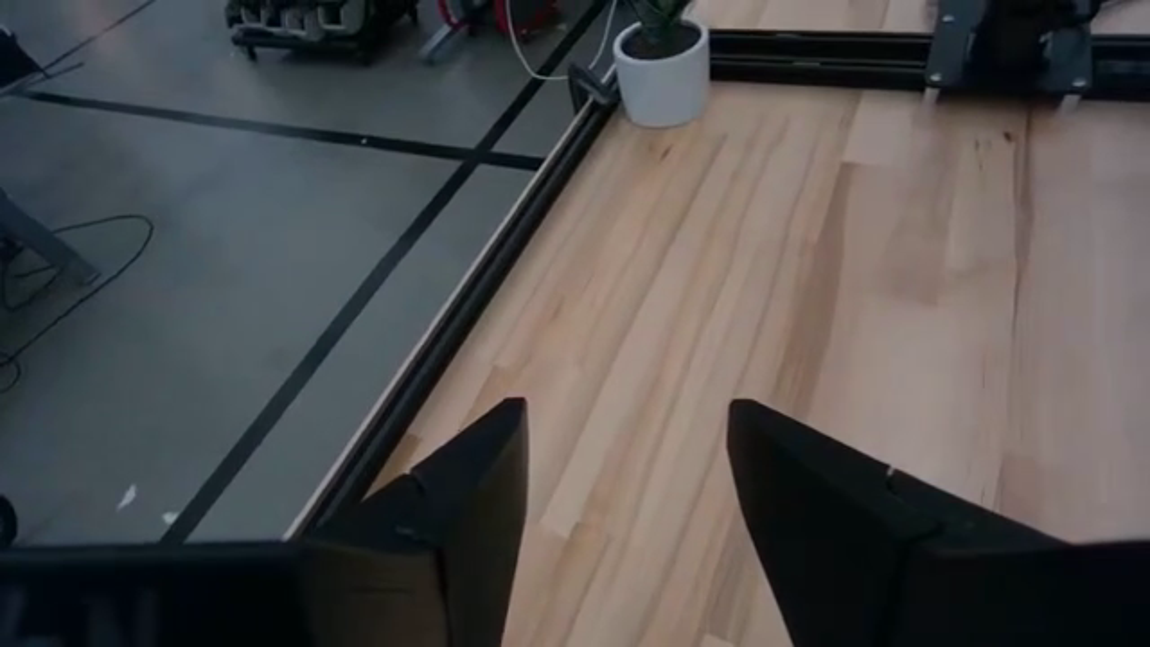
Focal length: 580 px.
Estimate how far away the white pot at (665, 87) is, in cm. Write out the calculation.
Actual size ≈ 9.2 cm
Edge pixels: (618, 79), (709, 69)
Size in pixels = √((709 - 618)² + (79 - 69)²) = 92 px
Distance from the camera = focal length · actual size / size in pixels = 580 · 9.2 / 92 = 58.0 cm
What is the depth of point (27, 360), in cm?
192.0
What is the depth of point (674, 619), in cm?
33.3
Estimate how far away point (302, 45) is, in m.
2.823
